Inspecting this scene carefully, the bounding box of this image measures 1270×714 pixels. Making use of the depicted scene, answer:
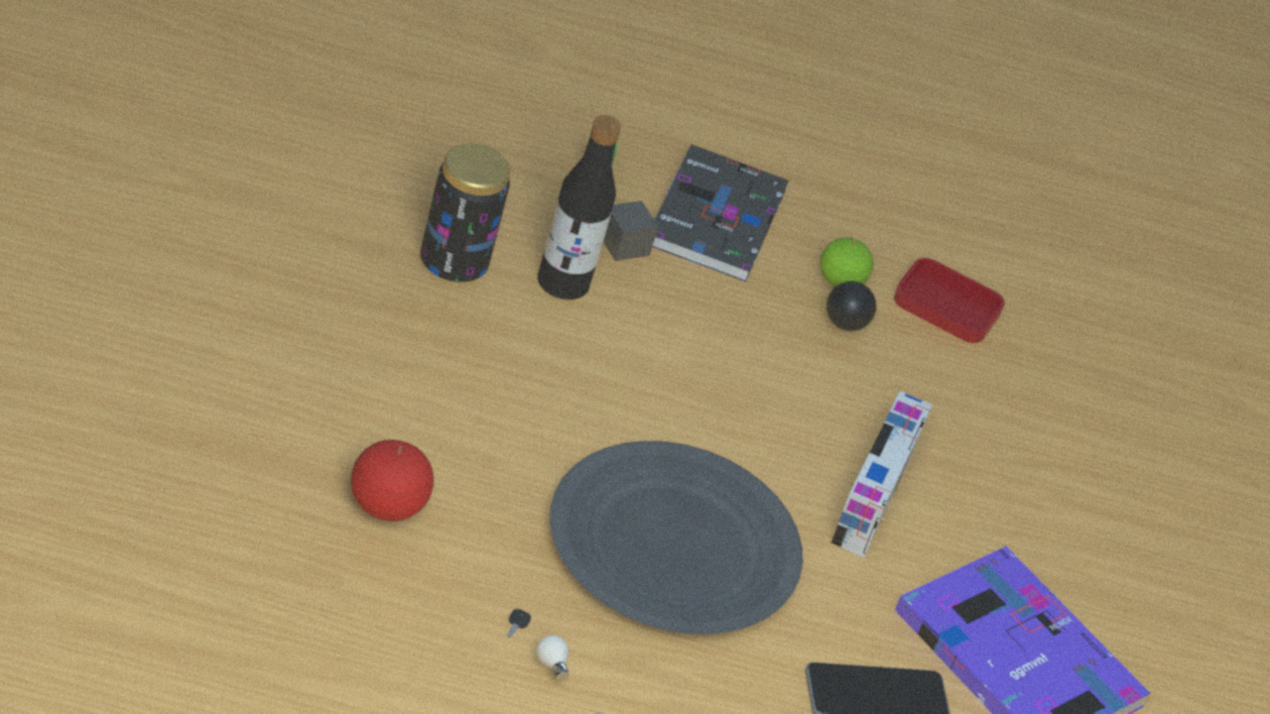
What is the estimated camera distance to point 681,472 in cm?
342.3

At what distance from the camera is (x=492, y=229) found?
3.530 m

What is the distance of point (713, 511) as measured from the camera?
11.160 ft

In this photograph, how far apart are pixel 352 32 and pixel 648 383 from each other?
24.69 inches

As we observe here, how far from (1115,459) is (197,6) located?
1187 mm

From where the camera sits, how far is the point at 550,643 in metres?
3.184

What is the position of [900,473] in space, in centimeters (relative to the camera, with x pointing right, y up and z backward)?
(27.7, -12.2, -340.0)

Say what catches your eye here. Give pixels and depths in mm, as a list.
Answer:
- key (518,621): 3233 mm
- book (1017,642): 3336 mm

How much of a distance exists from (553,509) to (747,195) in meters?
0.588

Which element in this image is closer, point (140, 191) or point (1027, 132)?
point (140, 191)

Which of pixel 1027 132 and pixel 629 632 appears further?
pixel 1027 132

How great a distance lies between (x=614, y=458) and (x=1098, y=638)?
0.539 metres

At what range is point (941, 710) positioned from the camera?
326.5cm

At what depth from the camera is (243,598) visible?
10.434 feet

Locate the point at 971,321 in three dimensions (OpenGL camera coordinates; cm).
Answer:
(38.4, 4.0, -371.1)

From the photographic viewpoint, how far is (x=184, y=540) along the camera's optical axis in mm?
3217

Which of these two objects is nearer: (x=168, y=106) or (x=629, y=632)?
(x=629, y=632)

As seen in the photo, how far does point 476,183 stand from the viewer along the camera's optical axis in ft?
11.402
